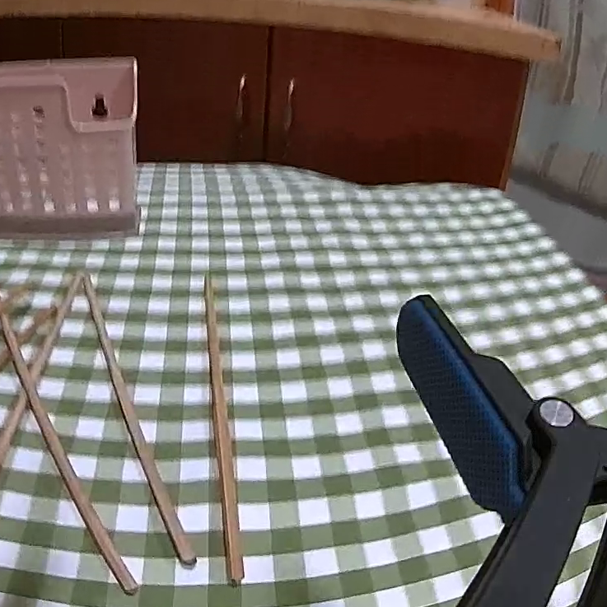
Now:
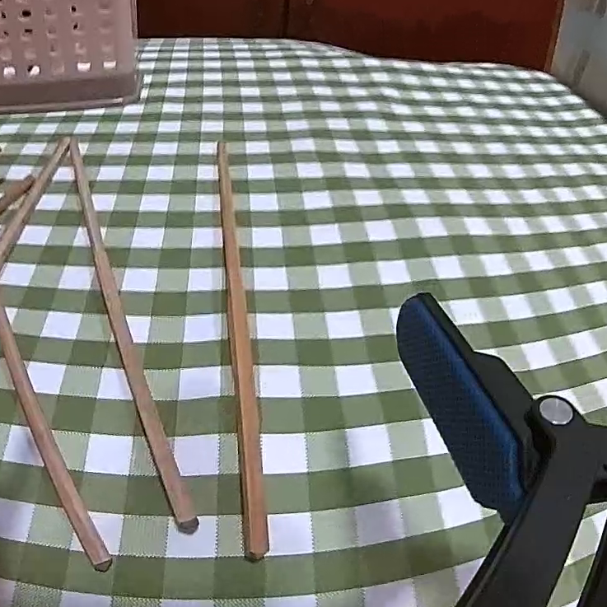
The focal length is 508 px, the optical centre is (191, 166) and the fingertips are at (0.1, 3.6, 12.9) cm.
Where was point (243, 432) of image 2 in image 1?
[226, 502]
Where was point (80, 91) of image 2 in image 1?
[88, 225]
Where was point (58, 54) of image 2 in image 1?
[70, 195]
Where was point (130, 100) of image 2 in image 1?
[131, 233]
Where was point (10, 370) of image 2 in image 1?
[55, 461]
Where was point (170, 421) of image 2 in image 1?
[174, 494]
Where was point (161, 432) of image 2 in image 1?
[169, 502]
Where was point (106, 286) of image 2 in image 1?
[123, 399]
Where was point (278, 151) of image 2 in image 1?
[254, 286]
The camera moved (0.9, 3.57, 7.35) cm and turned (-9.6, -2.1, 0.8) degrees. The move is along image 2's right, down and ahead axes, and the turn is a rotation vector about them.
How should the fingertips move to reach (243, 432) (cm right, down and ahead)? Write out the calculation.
Match in image 1: (226, 502)
Lens distortion: too large to triangulate
Estimated depth ~ 14.8 cm
Right of the camera ~ 1.7 cm
Down from the camera ~ 8.6 cm
Offset = (right, down, depth) - fingertips = (1.7, 8.6, 14.8) - (0.1, 3.6, 12.9) = (1.6, 5.0, 1.9) cm
Between the fingers? no
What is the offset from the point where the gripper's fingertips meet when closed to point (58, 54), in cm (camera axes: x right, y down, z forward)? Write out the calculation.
Match in image 1: (70, 195)
Lens distortion: too large to triangulate
Estimated depth ~ 34.5 cm
Right of the camera ~ -9.4 cm
Down from the camera ~ -7.9 cm
Offset = (right, down, depth) - fingertips = (-9.4, -7.9, 34.5) - (0.1, 3.6, 12.9) = (-9.5, -11.5, 21.6) cm
Between the fingers? no
